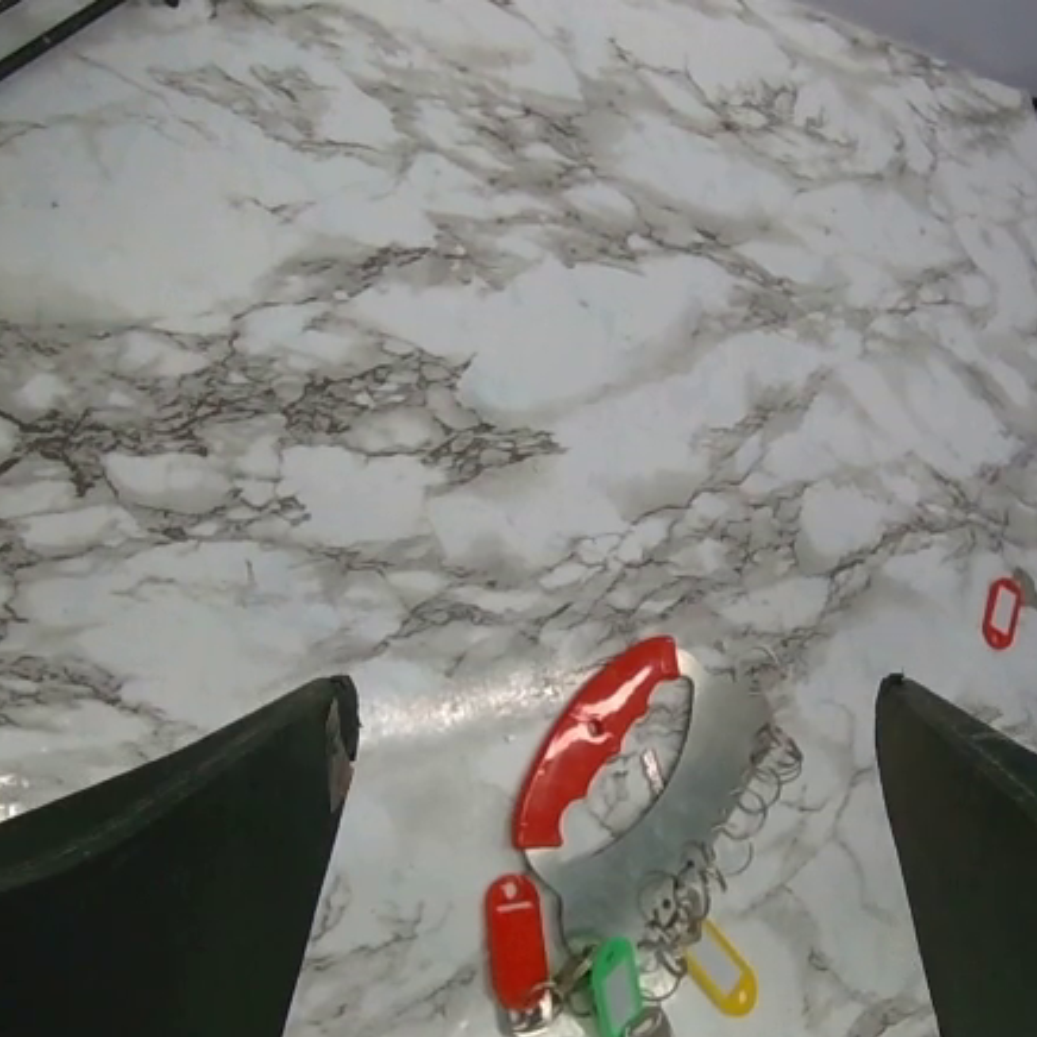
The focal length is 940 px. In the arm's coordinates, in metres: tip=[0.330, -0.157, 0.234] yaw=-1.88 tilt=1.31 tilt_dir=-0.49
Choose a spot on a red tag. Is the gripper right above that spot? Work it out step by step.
Red tag: at (514, 916)
Going straight down, the gripper lands at: (288, 833)
Offset right in the image ~ 0.086 m
Offset up in the image ~ -0.026 m
Image right, in the arm's axes = (cos(yaw), sin(yaw)) = (cos(-1.88), sin(-1.88)) = (-0.304, -0.953)
Image up, in the arm's axes = (-sin(yaw), cos(yaw)) = (0.953, -0.304)
Move = offset right * image right + offset up * image up = 0.086 * (-0.304, -0.953) + (-0.026) * (0.953, -0.304) = (-0.051, -0.074) m
New position = tip + move = (0.330, -0.157) + (-0.051, -0.074) = (0.279, -0.231) m
Distance to move = sqrt((-0.051)**2 + (-0.074)**2) = 0.090 m
Lined up (within 0.02 m)? 0.090 >= 0.02, so no
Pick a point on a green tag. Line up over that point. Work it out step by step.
Green tag: at (614, 969)
Going straight down, the gripper lands at: (288, 833)
Offset right in the image ~ 0.123 m
Offset up in the image ~ -0.045 m
Image right, in the arm's axes = (cos(yaw), sin(yaw)) = (cos(-1.88), sin(-1.88)) = (-0.304, -0.953)
Image up, in the arm's axes = (-sin(yaw), cos(yaw)) = (0.953, -0.304)
Move = offset right * image right + offset up * image up = 0.123 * (-0.304, -0.953) + (-0.045) * (0.953, -0.304) = (-0.080, -0.104) m
New position = tip + move = (0.330, -0.157) + (-0.080, -0.104) = (0.250, -0.261) m
Distance to move = sqrt((-0.080)**2 + (-0.104)**2) = 0.131 m
Lined up before the move (within 0.02 m)? 0.131 >= 0.02, so no
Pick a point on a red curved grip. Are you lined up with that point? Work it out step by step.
Red curved grip: at (610, 702)
Going straight down, the gripper lands at: (288, 833)
Offset right in the image ~ 0.124 m
Offset up in the image ~ 0.062 m
Image right, in the arm's axes = (cos(yaw), sin(yaw)) = (cos(-1.88), sin(-1.88)) = (-0.304, -0.953)
Image up, in the arm's axes = (-sin(yaw), cos(yaw)) = (0.953, -0.304)
Move = offset right * image right + offset up * image up = 0.124 * (-0.304, -0.953) + 0.062 * (0.953, -0.304) = (0.021, -0.137) m
New position = tip + move = (0.330, -0.157) + (0.021, -0.137) = (0.351, -0.294) m
Distance to move = sqrt(0.021**2 + (-0.137)**2) = 0.139 m
Lined up (within 0.02 m)? 0.139 >= 0.02, so no
